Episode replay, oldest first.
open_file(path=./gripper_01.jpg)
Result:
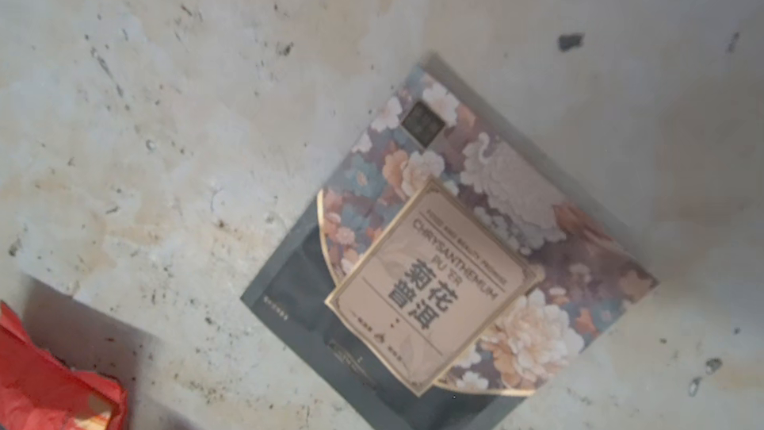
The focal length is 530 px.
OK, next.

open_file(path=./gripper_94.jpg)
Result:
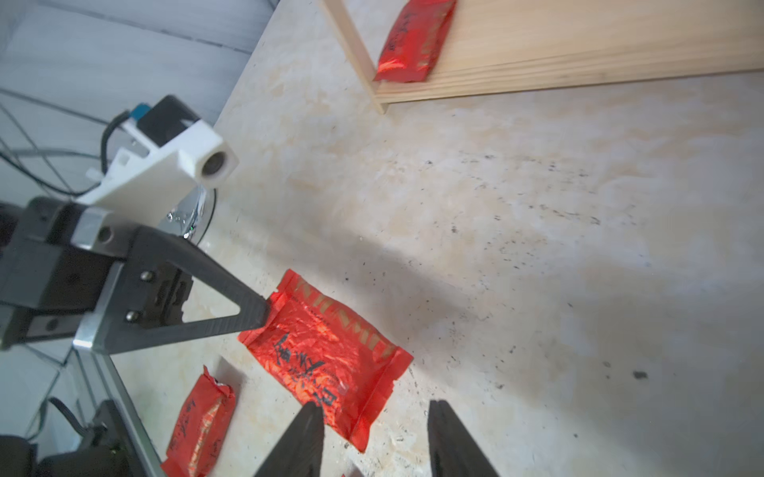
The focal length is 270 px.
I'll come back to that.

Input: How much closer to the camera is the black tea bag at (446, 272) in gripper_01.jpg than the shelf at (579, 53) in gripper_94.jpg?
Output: 4.4 cm
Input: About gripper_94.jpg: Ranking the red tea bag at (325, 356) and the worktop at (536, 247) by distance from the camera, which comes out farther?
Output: The worktop
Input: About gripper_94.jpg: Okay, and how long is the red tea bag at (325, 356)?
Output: Approximately 8.1 cm
